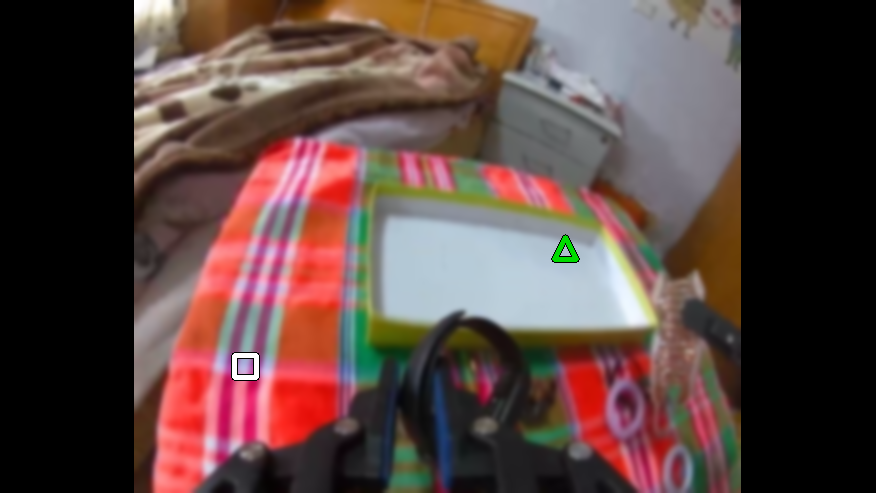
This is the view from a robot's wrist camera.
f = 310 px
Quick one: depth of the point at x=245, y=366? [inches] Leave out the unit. 6.1
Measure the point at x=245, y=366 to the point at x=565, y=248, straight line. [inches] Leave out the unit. 13.2
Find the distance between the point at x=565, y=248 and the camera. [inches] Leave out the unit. 13.4
